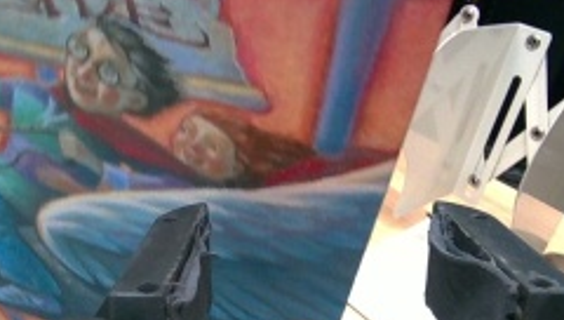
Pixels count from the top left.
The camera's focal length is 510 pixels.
Determine whether pixel (22,276) or the metal bookend at (534,111) is closer to the camera. -> Should be pixel (22,276).
Estimate the real-world distance between pixel (424,191) and the metal bookend at (534,111). [metres] -> approx 0.090 m
I need the actual distance from pixel (539,288) to pixel (407,220), not the on-screen one. [metres] -> approx 0.335 m
What's the camera's distance to pixel (407,220)? [metres] -> 0.399 m, roughly.
Which is the closer of the two, pixel (504,102) or pixel (539,288)? -> Should be pixel (539,288).
